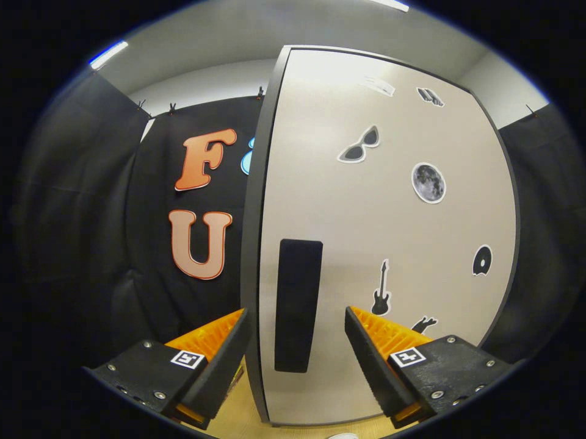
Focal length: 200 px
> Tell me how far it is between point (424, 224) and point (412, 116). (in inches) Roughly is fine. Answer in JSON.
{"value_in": 6}
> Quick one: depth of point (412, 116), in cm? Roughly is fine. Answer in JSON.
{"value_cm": 18}
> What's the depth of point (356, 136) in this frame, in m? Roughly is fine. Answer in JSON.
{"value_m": 0.18}
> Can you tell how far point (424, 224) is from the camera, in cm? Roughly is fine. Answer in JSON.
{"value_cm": 17}
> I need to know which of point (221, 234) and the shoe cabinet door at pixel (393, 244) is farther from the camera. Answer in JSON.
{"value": "point (221, 234)"}
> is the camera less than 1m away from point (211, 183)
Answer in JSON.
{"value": true}
